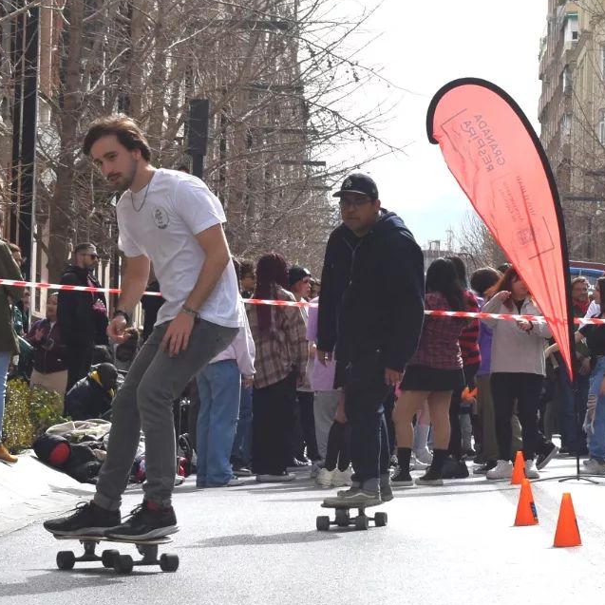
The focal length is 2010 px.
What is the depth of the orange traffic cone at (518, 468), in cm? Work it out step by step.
Edge pixels: (520, 451), (516, 485)
Real span ~ 27.0 cm
Apparent span = sqrt((520 - 516)**2 + (485 - 451)**2) = 34 px
Distance = focal length * real span / apparent span = 2010 * 27.0 / 34 = 1596.2 cm
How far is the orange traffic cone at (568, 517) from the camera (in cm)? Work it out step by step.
Edge pixels: (567, 492), (567, 548)
Real span ~ 29.5 cm
Apparent span = 548 - 492 = 56 px
Distance = focal length * real span / apparent span = 2010 * 29.5 / 56 = 1058.8 cm
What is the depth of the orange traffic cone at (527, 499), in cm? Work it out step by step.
Edge pixels: (525, 478), (525, 527)
Real span ~ 29.3 cm
Apparent span = 527 - 478 = 49 px
Distance = focal length * real span / apparent span = 2010 * 29.3 / 49 = 1201.9 cm
